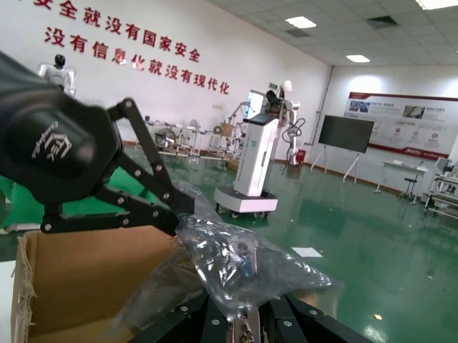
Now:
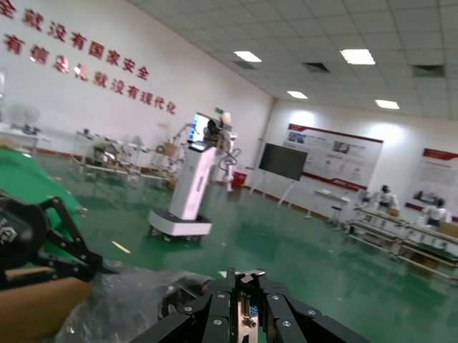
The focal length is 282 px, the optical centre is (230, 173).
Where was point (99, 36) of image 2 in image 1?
[150, 24]
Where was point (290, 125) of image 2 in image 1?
[351, 93]
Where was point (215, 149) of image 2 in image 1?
[277, 121]
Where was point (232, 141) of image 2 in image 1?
[295, 111]
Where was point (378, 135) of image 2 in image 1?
out of view
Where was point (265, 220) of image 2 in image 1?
[330, 196]
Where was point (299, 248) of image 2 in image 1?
[373, 223]
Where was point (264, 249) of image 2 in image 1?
[334, 224]
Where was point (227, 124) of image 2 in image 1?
[287, 94]
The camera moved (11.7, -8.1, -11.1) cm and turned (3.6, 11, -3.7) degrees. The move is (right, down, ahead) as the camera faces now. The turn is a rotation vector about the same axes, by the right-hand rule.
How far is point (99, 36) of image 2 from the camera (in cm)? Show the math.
Match in image 1: (150, 24)
Lens distortion: small
Corrected for the turn = (150, 24) rotated by (-3.6, -11, 3.7) degrees = (101, 29)
Disparity in y = 29 − 36 = -7 px, too small to triangulate
Depth ≈ 546.5 cm
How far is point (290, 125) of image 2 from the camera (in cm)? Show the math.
Match in image 1: (351, 93)
Lens distortion: small
Corrected for the turn = (351, 93) rotated by (-3.6, -11, 3.7) degrees = (294, 122)
Disparity in x = 294 − 290 = 4 px, too small to triangulate
Depth ≈ 870.7 cm
